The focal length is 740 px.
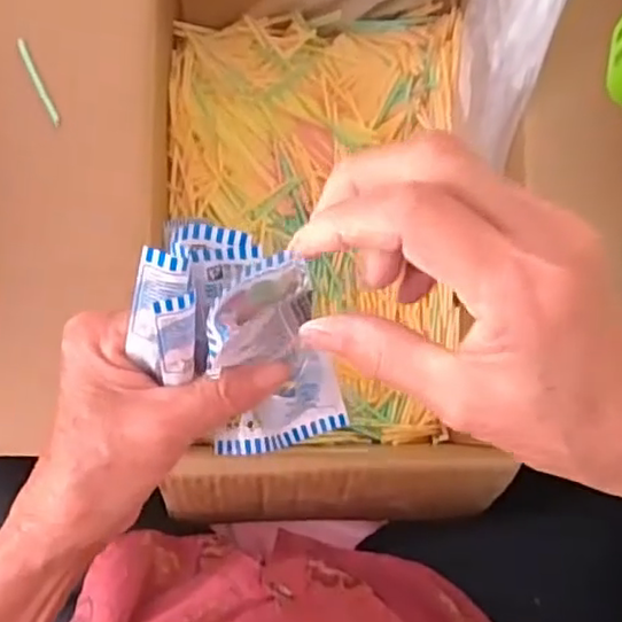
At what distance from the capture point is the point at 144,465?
27.8 centimetres

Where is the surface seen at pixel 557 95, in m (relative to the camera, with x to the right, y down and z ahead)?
(0.167, -0.147, 0.543)

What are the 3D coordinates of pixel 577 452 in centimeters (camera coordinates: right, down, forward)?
(8.0, 4.4, 23.0)

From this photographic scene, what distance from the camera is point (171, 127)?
671mm

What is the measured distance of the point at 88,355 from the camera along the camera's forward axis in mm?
285

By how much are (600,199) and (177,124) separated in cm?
36.0

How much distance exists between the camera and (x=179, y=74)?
0.67 metres

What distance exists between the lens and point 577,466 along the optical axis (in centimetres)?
23.2

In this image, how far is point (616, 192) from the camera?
0.52 metres

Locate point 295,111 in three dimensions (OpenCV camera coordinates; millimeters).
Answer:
(-18, -184, 711)

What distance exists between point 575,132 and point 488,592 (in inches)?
13.76

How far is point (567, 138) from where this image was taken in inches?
21.30

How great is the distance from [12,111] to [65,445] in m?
0.31

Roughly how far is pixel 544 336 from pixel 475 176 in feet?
0.16

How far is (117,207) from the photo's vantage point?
517 millimetres

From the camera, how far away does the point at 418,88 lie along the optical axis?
2.250 feet

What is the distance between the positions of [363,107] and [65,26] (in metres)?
0.31

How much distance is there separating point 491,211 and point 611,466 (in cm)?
8.8
